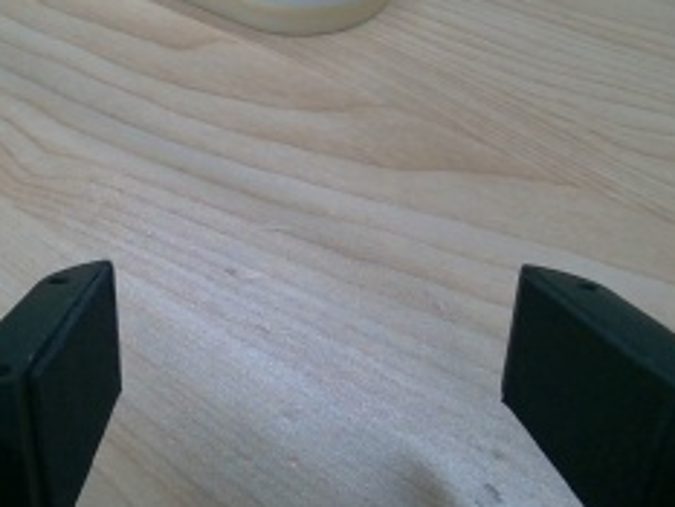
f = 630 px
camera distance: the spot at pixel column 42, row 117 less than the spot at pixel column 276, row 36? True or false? True.
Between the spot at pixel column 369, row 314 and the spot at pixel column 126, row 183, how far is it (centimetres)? A string stretched from the spot at pixel column 126, row 183 to the spot at pixel column 369, row 314 would measure 7.1 cm.
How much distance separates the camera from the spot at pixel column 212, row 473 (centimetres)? The camera is separated from the spot at pixel column 212, row 473 by 11.7 cm.
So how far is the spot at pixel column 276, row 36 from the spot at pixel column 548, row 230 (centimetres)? The vector from the spot at pixel column 276, row 36 to the spot at pixel column 548, row 230 has a length of 10.1 cm.
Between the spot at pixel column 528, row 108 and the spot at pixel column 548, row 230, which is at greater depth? In this photo, of the spot at pixel column 528, row 108 and the spot at pixel column 548, row 230, the more distant one is the spot at pixel column 528, row 108.
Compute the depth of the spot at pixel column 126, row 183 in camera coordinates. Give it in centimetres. Along the camera's viewing axis, the spot at pixel column 126, row 183 is 15.8 cm out.
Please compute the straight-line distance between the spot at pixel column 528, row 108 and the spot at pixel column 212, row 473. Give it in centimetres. From the spot at pixel column 528, row 108 to the spot at pixel column 212, row 473 it is 13.4 cm.
